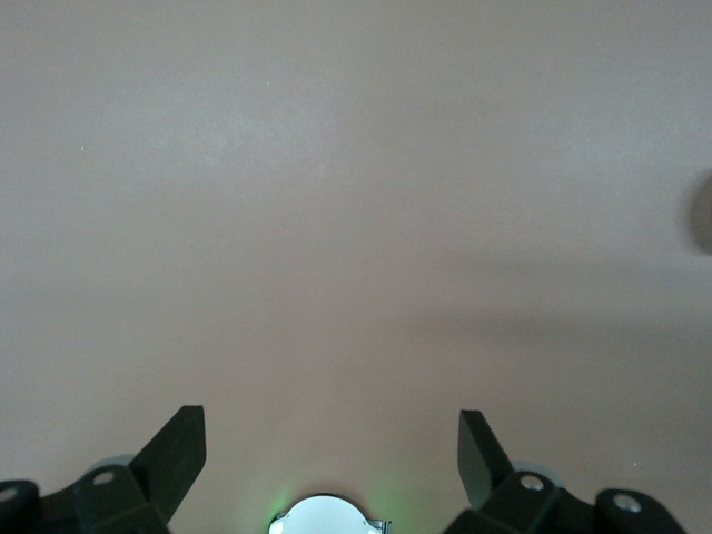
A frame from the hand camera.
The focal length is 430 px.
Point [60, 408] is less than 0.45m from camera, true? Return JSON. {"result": false}
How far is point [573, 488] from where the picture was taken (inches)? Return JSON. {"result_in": 26.8}
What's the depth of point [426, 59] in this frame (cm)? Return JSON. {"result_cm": 57.3}
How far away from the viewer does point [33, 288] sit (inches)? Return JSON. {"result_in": 26.1}
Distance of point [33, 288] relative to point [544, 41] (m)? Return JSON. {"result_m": 0.823}
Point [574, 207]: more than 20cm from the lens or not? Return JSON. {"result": true}
